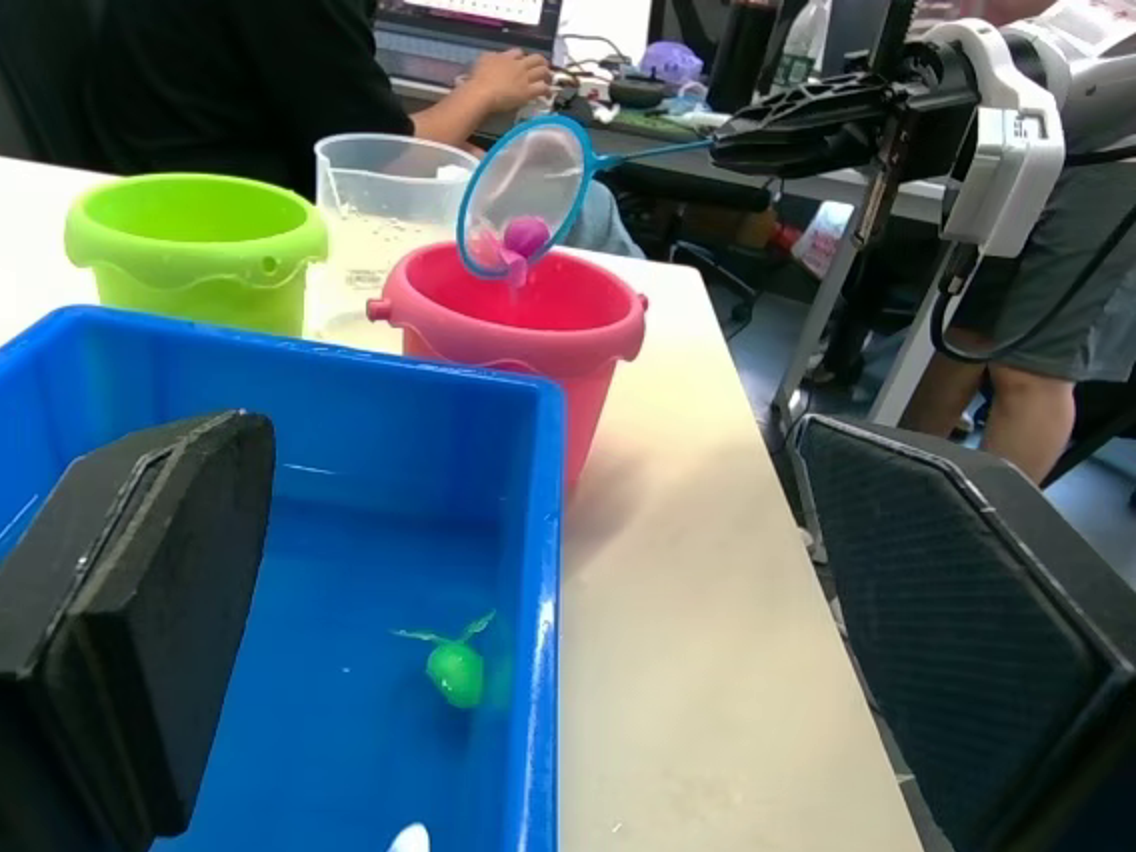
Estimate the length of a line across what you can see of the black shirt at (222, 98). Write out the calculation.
Actual span ≈ 34.2 cm
Edge pixels: (89, 98), (395, 98)
Apparent span = 395 − 89 = 306 px
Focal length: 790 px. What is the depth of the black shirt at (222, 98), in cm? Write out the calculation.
Depth = focal length × actual span / apparent span = 790 × 34.2 / 306 = 88.3 cm
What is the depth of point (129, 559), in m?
0.061
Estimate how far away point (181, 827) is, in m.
0.070
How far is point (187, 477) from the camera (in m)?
0.070
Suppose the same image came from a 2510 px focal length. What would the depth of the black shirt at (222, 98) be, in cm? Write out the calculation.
Depth = focal length × actual span / apparent span = 2510 × 34.2 / 306 = 280.5 cm
